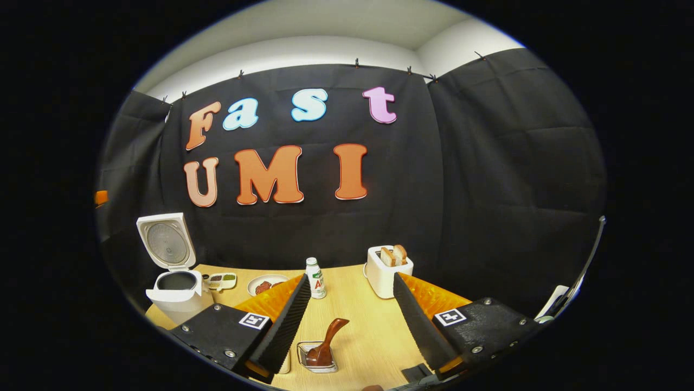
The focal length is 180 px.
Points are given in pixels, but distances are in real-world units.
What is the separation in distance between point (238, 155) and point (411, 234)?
3.387 feet

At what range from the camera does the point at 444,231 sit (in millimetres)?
856

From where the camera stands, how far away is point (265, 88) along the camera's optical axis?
0.711 metres

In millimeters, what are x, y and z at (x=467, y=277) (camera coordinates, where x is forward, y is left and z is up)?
(649, -610, -461)

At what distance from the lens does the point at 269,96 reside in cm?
72.0

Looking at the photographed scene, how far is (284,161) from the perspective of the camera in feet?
2.526

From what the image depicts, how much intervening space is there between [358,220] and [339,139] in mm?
458

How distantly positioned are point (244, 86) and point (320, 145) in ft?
2.318

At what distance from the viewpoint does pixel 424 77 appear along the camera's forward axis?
87.2 cm

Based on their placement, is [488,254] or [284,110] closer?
[488,254]

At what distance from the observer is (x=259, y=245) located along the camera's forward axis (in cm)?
79.5

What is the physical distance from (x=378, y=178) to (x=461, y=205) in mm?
472

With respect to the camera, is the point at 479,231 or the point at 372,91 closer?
the point at 479,231

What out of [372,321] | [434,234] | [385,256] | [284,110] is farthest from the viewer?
[434,234]

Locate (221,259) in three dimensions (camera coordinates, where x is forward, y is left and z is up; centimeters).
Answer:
(77.7, 77.9, -42.1)

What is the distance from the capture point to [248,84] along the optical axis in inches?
27.18

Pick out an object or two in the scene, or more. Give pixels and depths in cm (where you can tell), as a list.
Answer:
- clear chopstick holder (327, 368)
- open rice cooker (176, 282)
- small sauce tray (221, 281): 56.6 cm
- bottle (315, 278): 53.0 cm
- tabletop (374, 331)
- toaster (381, 277): 49.9 cm

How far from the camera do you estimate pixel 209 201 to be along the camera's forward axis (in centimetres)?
73.5
